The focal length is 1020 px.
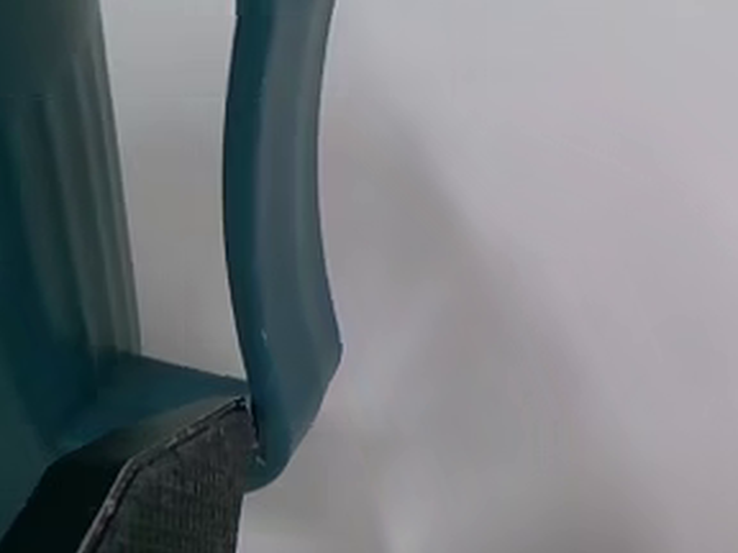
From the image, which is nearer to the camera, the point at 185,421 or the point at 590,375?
the point at 185,421

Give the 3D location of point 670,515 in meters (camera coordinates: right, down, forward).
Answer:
(0.041, 0.033, 0.133)

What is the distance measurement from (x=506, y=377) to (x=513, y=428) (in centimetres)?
1.1

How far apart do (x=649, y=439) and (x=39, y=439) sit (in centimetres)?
8.3

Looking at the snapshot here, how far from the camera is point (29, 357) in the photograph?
113 mm

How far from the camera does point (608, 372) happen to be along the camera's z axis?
156mm

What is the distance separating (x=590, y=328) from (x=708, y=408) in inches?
0.95

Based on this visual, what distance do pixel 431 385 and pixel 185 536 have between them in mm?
76

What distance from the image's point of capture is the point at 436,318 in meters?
0.17

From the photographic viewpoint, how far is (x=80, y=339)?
11.9 cm

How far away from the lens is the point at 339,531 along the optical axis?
0.13 meters

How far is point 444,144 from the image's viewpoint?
20.6 cm

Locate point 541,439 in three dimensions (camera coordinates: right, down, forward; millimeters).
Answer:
(25, 24, 145)

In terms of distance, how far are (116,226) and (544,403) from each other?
2.62 inches

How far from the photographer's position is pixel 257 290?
0.10 metres

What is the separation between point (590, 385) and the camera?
6.06 inches

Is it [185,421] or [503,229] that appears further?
[503,229]

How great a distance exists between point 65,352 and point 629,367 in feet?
0.28

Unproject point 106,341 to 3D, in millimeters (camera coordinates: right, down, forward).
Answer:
(-30, 8, 123)

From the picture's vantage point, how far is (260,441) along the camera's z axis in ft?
0.34
